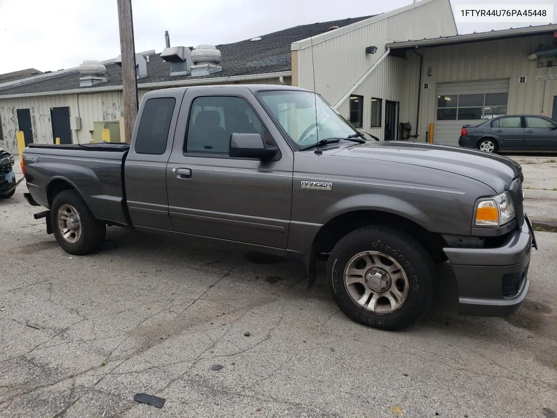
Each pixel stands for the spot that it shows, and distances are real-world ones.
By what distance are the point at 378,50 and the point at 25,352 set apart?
1603 centimetres

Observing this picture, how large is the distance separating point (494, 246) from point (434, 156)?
83 centimetres

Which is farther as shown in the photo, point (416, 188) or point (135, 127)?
point (135, 127)

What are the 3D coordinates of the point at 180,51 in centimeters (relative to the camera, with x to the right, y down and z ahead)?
(-337, -544, 1546)

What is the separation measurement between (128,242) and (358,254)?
3.62 metres

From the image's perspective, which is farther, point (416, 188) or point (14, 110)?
point (14, 110)

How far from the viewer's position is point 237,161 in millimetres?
3936

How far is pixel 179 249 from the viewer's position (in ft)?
18.3

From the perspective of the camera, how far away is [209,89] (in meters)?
4.24

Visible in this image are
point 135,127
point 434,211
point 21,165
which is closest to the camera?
point 434,211

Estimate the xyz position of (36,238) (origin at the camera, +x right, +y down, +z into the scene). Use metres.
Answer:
(-3.38, 0.41, 6.25)

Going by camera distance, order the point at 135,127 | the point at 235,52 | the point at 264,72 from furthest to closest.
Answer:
1. the point at 235,52
2. the point at 264,72
3. the point at 135,127

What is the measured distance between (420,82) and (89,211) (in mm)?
17754

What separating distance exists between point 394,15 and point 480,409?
17700 millimetres

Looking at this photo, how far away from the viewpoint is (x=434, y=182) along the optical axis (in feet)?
10.2

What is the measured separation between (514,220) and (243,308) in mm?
2244

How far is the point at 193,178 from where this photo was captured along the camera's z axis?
163 inches

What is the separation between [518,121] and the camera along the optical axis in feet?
51.0

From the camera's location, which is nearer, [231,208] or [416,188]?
[416,188]

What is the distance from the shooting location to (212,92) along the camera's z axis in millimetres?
4199

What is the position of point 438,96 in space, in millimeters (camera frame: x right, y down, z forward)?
(7193, -5027, 20109)

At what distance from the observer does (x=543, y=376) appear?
111 inches

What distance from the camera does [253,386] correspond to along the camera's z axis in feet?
9.04
